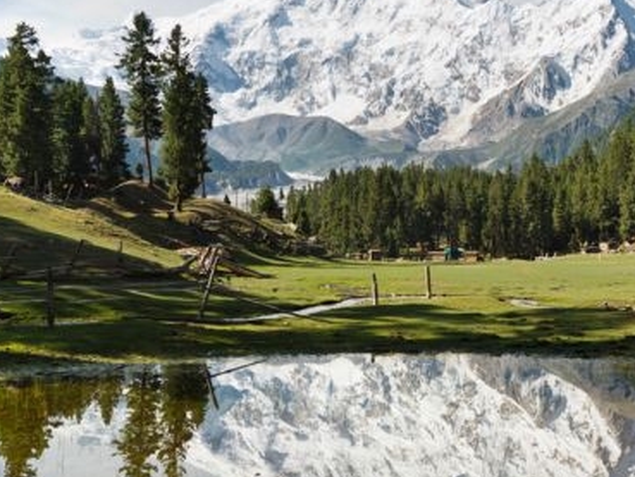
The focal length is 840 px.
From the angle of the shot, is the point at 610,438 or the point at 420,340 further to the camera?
the point at 420,340

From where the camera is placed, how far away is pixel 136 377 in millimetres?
38296

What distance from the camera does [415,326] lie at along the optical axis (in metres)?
54.3

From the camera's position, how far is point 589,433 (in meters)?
28.6

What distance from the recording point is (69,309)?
174 ft

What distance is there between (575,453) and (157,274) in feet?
164

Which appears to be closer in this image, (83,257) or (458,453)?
(458,453)

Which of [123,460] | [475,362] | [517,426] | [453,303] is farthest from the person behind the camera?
[453,303]

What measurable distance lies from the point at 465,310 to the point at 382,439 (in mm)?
34521

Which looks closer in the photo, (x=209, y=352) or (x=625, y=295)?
(x=209, y=352)

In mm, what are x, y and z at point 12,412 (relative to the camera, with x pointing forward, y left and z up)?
(31286, 10572, -6027)

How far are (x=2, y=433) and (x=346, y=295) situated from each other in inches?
1883

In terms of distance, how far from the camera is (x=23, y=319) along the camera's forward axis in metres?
48.9

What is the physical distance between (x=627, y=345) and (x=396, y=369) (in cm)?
1390

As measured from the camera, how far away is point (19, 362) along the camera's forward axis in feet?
130

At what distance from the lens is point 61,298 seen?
55.5 m

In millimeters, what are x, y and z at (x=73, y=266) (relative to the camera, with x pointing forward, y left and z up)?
(64986, 17996, -1943)

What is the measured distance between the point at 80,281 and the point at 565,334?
36.3 metres

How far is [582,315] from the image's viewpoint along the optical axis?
58062 millimetres

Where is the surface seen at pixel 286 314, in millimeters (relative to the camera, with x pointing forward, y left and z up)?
(58747, 2011, -5153)

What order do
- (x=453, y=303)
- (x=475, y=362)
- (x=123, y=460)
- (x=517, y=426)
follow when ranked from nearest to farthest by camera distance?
(x=123, y=460) → (x=517, y=426) → (x=475, y=362) → (x=453, y=303)

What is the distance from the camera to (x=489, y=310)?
62.0 metres

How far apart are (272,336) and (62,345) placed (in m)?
12.2
